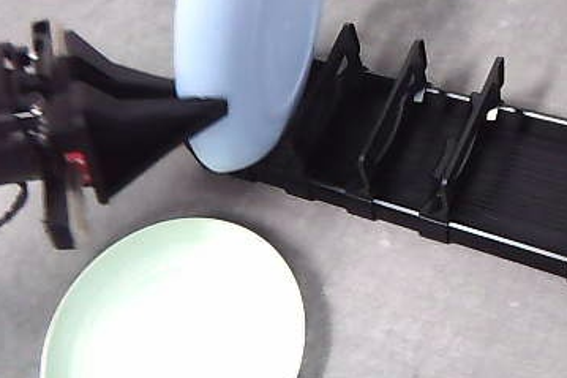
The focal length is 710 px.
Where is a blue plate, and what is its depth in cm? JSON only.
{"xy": [248, 34], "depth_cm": 40.2}
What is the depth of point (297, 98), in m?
0.510
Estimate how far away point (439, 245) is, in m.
0.524
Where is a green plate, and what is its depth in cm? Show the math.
Pixel: (176, 336)
Opposite edges: (40, 376), (304, 312)
Apparent size = √((304 - 40)² + (376 - 312)²) = 272 px
Physical size ≈ 19.6 cm
Distance = focal length · physical size / apparent size = 710 · 19.6 / 272 = 51.2 cm
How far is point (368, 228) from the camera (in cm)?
54.1
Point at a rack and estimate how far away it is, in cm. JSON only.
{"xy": [528, 185], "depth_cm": 52.0}
